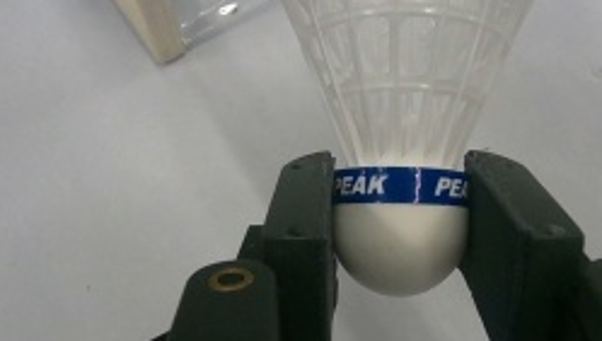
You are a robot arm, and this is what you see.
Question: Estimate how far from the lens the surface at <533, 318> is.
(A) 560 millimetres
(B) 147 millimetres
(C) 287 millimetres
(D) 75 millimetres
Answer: (D)

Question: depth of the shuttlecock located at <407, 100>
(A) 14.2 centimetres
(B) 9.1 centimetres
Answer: (B)

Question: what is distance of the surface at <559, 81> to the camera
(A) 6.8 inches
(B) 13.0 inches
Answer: (A)

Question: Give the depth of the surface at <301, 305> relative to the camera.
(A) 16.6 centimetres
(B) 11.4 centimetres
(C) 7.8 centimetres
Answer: (C)

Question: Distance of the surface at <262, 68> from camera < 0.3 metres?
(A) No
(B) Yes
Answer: (B)

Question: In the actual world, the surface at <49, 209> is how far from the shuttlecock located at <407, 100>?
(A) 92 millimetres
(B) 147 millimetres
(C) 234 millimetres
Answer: (B)

